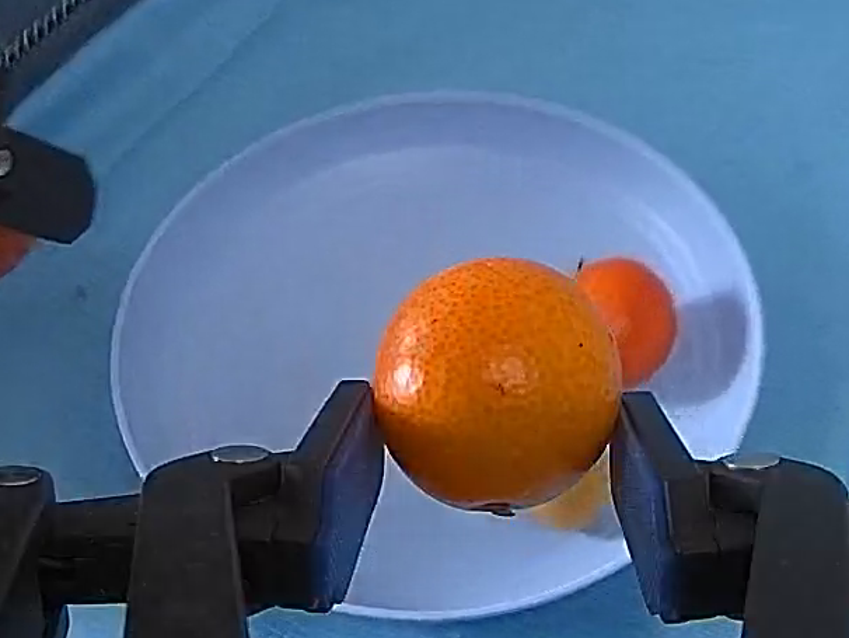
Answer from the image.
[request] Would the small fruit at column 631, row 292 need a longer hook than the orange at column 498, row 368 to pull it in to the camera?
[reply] yes
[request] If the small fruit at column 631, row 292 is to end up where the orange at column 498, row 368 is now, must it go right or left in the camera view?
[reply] left
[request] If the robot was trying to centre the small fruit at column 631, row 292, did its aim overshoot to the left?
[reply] yes
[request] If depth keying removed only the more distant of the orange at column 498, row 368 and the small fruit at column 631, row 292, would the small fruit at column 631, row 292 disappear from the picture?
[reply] yes
